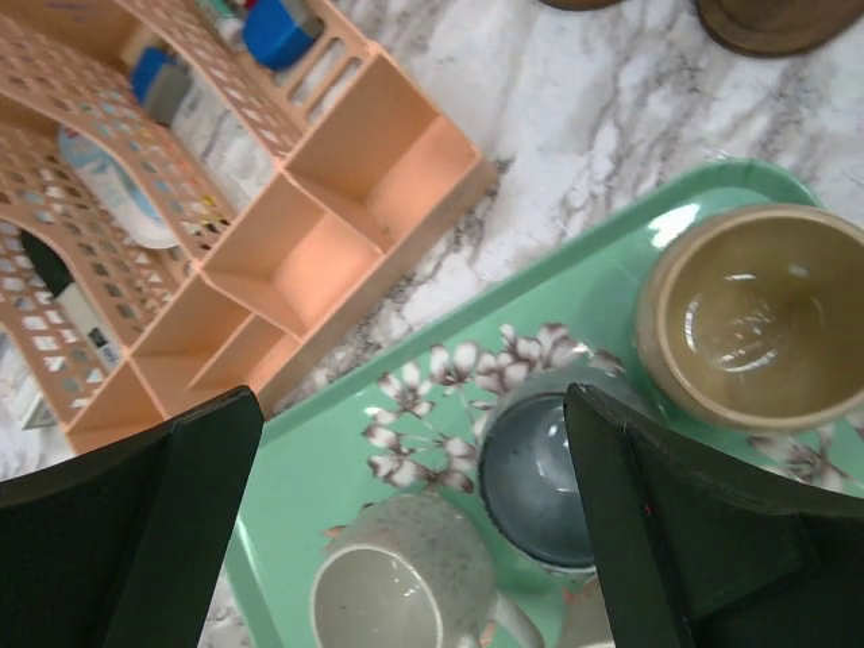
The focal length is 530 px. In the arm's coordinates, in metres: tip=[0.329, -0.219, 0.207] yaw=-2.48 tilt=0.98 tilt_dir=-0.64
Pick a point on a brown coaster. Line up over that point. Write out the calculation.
Brown coaster: at (758, 27)
Where the gripper would land: (535, 374)
Error right in the picture ≈ 0.123 m
Error up in the picture ≈ 0.186 m
Picture right, in the arm's axes = (cos(yaw), sin(yaw)) = (cos(-2.48), sin(-2.48)) = (-0.789, -0.614)
Picture up, in the arm's axes = (-sin(yaw), cos(yaw)) = (0.614, -0.789)
Move = error right × picture right + error up × picture up = 0.123 × (-0.789, -0.614) + 0.186 × (0.614, -0.789) = (0.017, -0.222) m
Goal = tip + move = (0.329, -0.219) + (0.017, -0.222) = (0.346, -0.441) m
Length of the move = √(0.017² + (-0.222)²) = 0.223 m
Lined up before moving (within 0.02 m)? 0.223 ≥ 0.02, so no
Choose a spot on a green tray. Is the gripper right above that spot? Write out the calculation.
Green tray: at (319, 459)
Where the gripper would land: (535, 374)
Error right in the picture ≈ -0.158 m
Error up in the picture ≈ -0.062 m
Picture right, in the arm's axes = (cos(yaw), sin(yaw)) = (cos(-2.48), sin(-2.48)) = (-0.789, -0.614)
Picture up, in the arm's axes = (-sin(yaw), cos(yaw)) = (0.614, -0.789)
Move = error right × picture right + error up × picture up = -0.158 × (-0.789, -0.614) + (-0.062) × (0.614, -0.789) = (0.087, 0.146) m
Goal = tip + move = (0.329, -0.219) + (0.087, 0.146) = (0.416, -0.073) m
Length of the move = √(0.087² + 0.146²) = 0.170 m
Lined up (within 0.02 m)? 0.170 ≥ 0.02, so no
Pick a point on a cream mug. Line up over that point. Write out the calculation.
Cream mug: at (400, 593)
Where the gripper would land: (535, 374)
Error right in the picture ≈ -0.090 m
Error up in the picture ≈ -0.144 m
Picture right, in the arm's axes = (cos(yaw), sin(yaw)) = (cos(-2.48), sin(-2.48)) = (-0.789, -0.614)
Picture up, in the arm's axes = (-sin(yaw), cos(yaw)) = (0.614, -0.789)
Move = error right × picture right + error up × picture up = -0.090 × (-0.789, -0.614) + (-0.144) × (0.614, -0.789) = (-0.017, 0.169) m
Goal = tip + move = (0.329, -0.219) + (-0.017, 0.169) = (0.312, -0.050) m
Length of the move = √((-0.017)² + 0.169²) = 0.170 m
Lined up before moving (within 0.02 m)? 0.170 ≥ 0.02, so no
